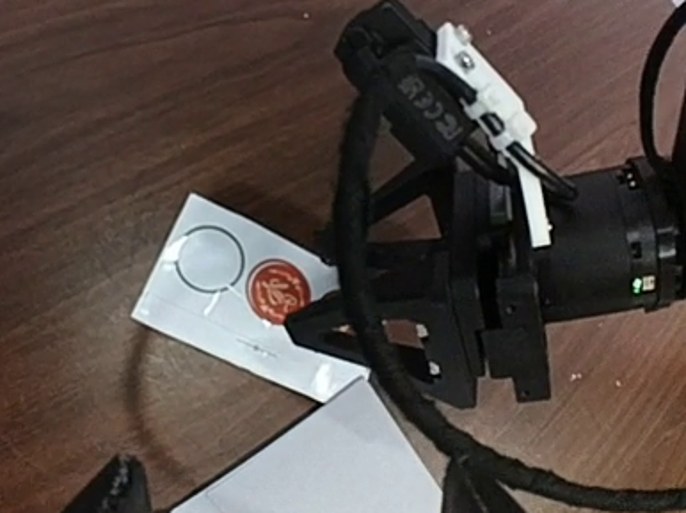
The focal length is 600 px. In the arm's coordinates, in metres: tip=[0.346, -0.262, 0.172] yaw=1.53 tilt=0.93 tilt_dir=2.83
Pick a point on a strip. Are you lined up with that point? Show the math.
Strip: at (214, 284)
Where the gripper would land if lowered vertically: (164, 461)
Error right in the image ≈ 0.018 m
Error up in the image ≈ 0.082 m
Image right, in the arm's axes = (cos(yaw), sin(yaw)) = (cos(1.53), sin(1.53)) = (0.041, 0.999)
Image up, in the arm's axes = (-sin(yaw), cos(yaw)) = (-0.999, 0.041)
Move = error right × image right + error up × image up = 0.018 × (0.041, 0.999) + 0.082 × (-0.999, 0.041) = (-0.081, 0.021) m
Goal = tip + move = (0.346, -0.262) + (-0.081, 0.021) = (0.265, -0.241) m
Distance to move = √((-0.081)² + 0.021²) = 0.084 m
Lined up (within 0.02 m)? 0.084 ≥ 0.02, so no
